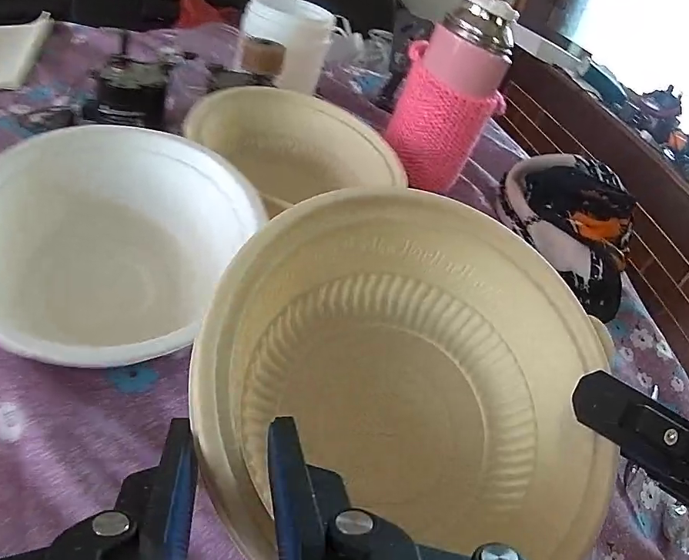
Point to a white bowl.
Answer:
(100, 252)

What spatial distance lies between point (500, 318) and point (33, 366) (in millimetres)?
199

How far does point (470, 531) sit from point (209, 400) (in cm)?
10.7

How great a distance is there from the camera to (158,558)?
0.211 ft

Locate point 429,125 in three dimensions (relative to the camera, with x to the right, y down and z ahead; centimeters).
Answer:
(7.6, -12.7, 37.9)

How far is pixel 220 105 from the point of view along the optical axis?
0.979 feet

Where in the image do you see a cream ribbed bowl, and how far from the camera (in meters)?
[408,375], 0.174 meters

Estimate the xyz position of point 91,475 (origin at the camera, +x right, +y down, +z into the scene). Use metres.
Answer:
(-0.097, 0.078, 0.155)

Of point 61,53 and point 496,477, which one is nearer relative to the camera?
point 496,477

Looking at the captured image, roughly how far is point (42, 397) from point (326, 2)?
1.452 metres

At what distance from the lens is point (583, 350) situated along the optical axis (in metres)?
0.161

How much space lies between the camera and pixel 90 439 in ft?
0.540

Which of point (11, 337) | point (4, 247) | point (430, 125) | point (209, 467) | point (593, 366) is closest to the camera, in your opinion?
point (209, 467)

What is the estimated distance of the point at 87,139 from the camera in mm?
220

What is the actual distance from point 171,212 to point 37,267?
0.078 m

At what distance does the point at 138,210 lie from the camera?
0.790 feet

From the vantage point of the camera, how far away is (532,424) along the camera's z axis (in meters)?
0.164

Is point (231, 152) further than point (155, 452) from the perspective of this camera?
Yes

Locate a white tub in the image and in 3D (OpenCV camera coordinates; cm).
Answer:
[289,36], at (-3.9, -21.4, 37.7)

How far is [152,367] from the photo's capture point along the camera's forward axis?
8.02 inches

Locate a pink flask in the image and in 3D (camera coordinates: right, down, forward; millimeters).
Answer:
(450,98), at (92, -146, 361)
